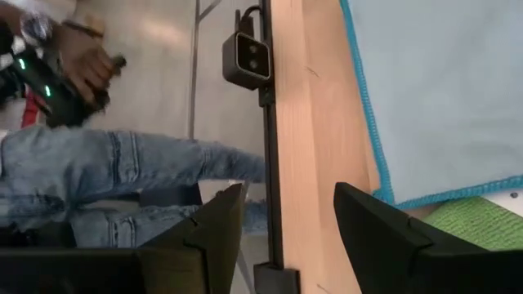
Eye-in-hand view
Measured along the approach axis, the fingertips are short of the white tag @ (507, 199) by 2.3 cm.
Measured along the approach axis, the fingertips are short of the green towel @ (469, 217) by 2.9 cm.
The horizontal offset in the image from the tool tip to the white tag @ (507, 199) is 11.8 cm to the right.
